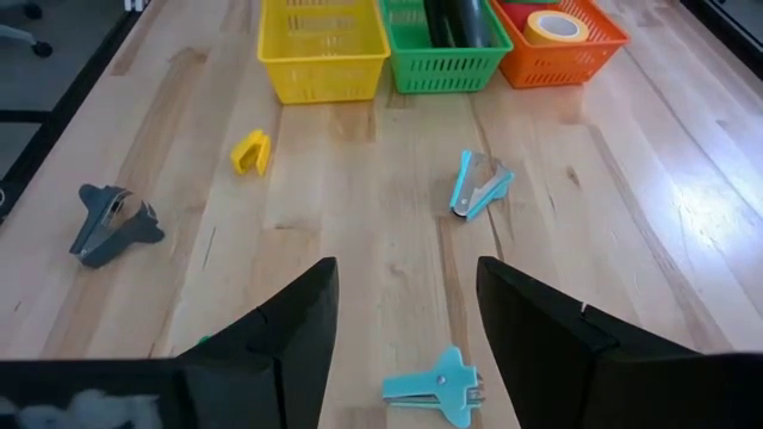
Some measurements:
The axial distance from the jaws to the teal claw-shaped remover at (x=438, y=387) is 6 cm.
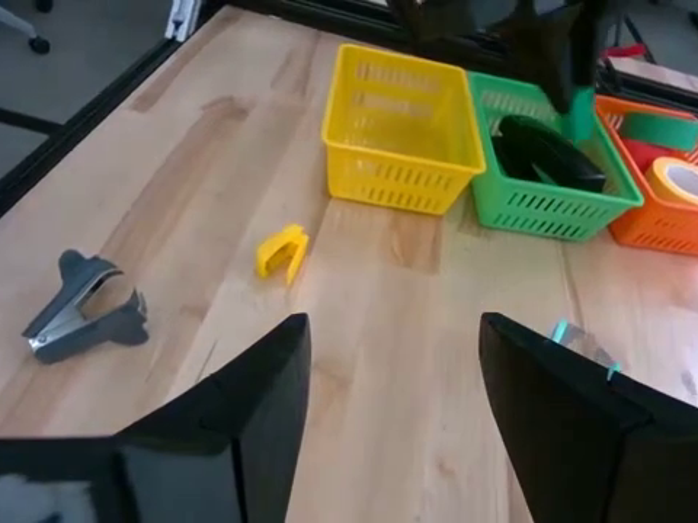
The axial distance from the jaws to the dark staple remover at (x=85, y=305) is 13 cm.
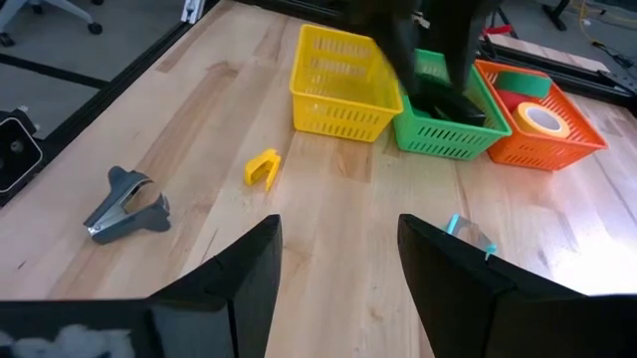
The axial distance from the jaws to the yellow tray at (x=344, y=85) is 35 cm.
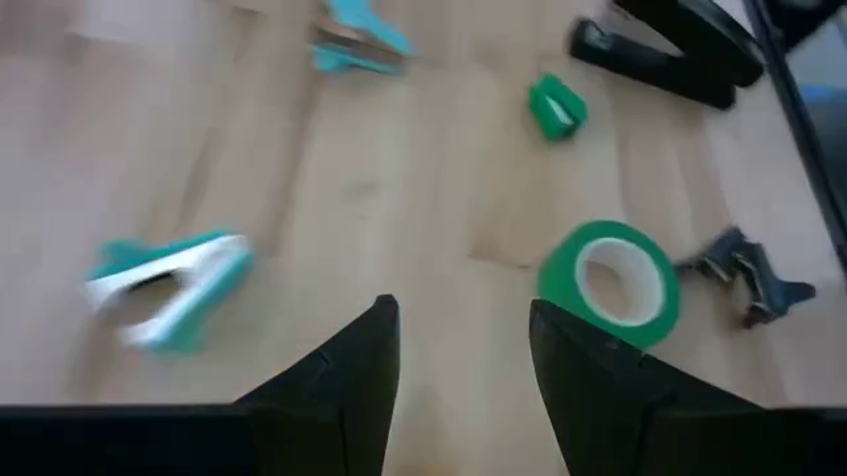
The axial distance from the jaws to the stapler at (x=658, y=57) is 24 cm.
